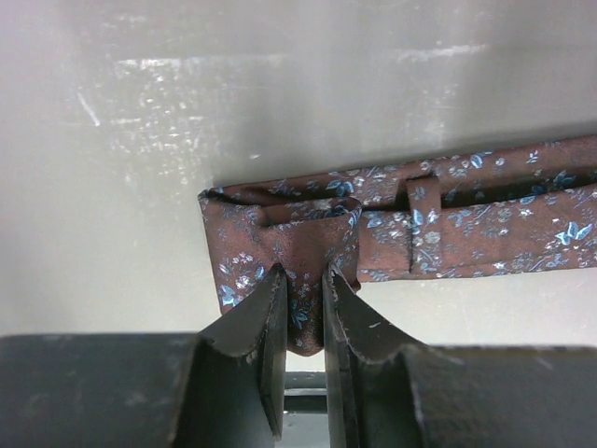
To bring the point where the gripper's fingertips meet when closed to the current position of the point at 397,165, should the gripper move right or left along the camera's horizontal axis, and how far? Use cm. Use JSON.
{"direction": "right", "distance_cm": 4.1}

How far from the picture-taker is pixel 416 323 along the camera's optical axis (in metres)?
0.211

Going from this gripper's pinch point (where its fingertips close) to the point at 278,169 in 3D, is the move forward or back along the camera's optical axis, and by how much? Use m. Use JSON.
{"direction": "forward", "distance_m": 0.021}

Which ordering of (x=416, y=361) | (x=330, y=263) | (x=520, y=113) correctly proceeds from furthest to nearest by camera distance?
(x=520, y=113), (x=330, y=263), (x=416, y=361)

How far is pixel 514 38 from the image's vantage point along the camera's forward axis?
14.0cm

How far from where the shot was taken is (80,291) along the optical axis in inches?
8.36

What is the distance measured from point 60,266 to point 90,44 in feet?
0.404

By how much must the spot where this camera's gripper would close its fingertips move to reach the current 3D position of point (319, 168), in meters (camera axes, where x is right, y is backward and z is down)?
(0.007, -0.020, -0.045)

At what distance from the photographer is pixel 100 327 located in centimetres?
22.5

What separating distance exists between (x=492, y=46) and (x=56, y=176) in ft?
0.673

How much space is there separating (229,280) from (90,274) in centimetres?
9.8

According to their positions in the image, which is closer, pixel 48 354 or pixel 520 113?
pixel 48 354

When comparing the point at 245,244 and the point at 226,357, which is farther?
the point at 245,244

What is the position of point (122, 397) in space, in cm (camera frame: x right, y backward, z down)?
(-1.5, -3.1, 1.5)

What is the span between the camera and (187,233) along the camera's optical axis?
19.0 centimetres

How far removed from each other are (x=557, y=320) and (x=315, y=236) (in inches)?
6.57

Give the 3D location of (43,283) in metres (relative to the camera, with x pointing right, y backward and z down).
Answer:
(-0.152, -0.211, 0.034)

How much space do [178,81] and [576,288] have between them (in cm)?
22.4

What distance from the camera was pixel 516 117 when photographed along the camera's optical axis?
153 mm

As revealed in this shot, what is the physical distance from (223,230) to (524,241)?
13.4 centimetres

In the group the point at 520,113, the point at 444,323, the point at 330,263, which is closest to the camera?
the point at 330,263

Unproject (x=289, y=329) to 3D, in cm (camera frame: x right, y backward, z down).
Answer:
(-0.5, -12.9, 3.7)

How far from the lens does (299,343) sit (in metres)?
0.132

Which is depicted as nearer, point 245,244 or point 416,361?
point 416,361

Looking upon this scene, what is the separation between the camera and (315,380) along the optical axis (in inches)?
9.60

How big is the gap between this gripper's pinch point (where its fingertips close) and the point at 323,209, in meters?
0.027

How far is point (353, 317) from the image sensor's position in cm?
8.9
